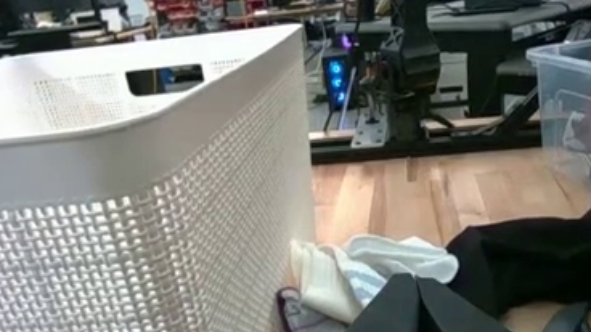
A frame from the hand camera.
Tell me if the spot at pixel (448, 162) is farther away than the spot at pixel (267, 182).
Yes.
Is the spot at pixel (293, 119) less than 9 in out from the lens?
No.
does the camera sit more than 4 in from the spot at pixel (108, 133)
Yes.
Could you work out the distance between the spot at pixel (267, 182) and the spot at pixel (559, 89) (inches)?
15.2
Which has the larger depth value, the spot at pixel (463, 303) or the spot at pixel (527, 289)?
spot at pixel (527, 289)
